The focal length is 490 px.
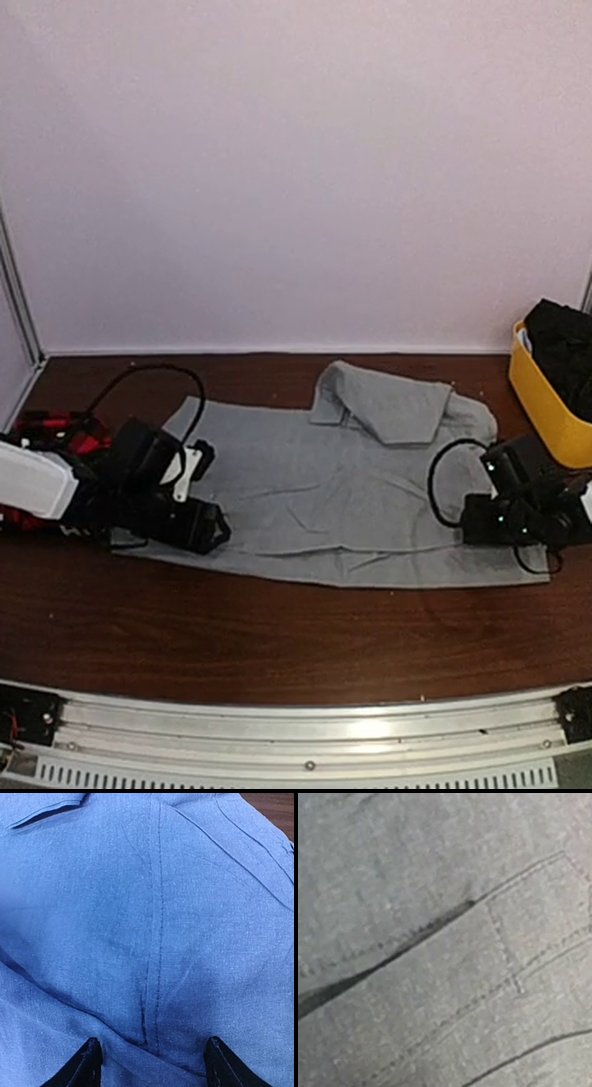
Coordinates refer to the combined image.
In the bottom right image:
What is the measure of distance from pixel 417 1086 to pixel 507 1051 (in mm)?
27

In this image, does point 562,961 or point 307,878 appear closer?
point 307,878

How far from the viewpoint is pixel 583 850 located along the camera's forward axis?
145 millimetres

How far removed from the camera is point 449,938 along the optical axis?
12.5 cm

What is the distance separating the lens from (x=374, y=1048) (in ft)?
0.38

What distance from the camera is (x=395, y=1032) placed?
0.12 metres

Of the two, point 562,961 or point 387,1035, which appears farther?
point 562,961

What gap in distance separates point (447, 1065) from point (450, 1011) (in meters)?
0.01

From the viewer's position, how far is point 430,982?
0.401ft

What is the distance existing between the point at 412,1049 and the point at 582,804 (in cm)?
8.9

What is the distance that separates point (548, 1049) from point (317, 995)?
2.64 inches

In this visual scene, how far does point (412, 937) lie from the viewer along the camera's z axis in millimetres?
121

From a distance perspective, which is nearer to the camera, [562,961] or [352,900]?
[352,900]

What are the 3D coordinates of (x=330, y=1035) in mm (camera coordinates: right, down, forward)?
(-26, 23, 112)

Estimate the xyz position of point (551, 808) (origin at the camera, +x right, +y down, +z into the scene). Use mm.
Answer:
(33, -38, 141)

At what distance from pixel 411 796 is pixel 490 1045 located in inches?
2.67

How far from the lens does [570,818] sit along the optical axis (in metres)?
0.14

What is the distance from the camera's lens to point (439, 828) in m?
0.12

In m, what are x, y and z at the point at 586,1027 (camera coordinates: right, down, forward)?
(0.043, 0.026, 0.143)

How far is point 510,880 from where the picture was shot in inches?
5.25
